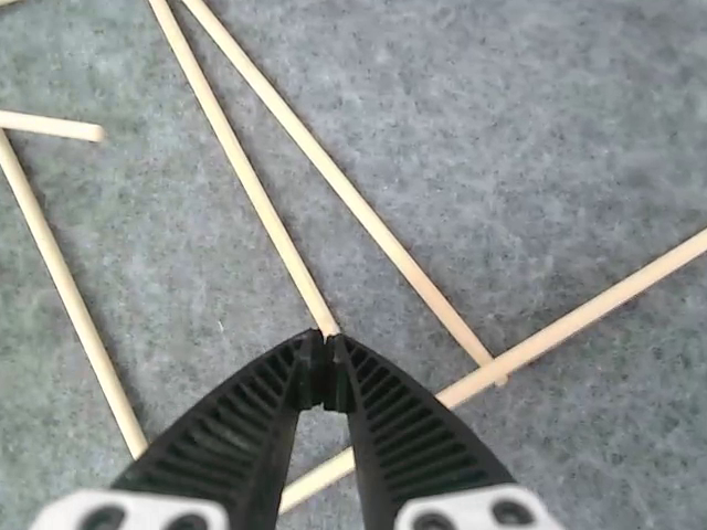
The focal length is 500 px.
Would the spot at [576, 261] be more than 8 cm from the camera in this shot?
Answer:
yes
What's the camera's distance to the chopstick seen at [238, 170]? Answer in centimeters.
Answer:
Somewhere near 17.2 cm.
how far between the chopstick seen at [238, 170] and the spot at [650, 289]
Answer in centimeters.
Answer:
14.0 cm
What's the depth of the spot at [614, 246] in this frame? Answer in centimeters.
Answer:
That's 16.0 cm.
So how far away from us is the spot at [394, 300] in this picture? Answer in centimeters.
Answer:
16.5 cm from the camera.
